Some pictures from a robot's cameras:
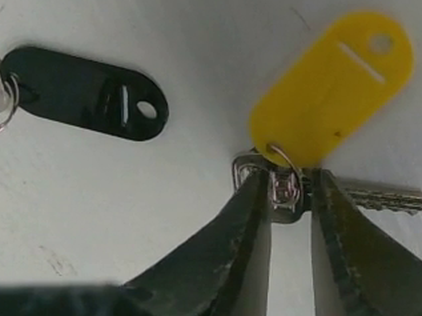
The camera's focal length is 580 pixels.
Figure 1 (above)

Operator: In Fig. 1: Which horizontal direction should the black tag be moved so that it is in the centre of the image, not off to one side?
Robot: Right.
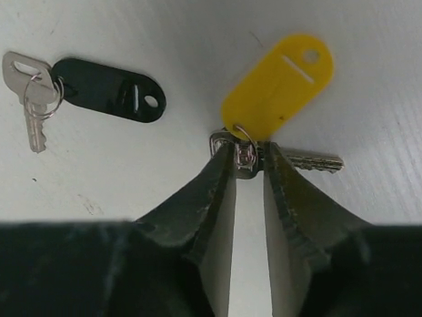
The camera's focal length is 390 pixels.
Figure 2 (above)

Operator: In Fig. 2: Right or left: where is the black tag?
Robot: Left.
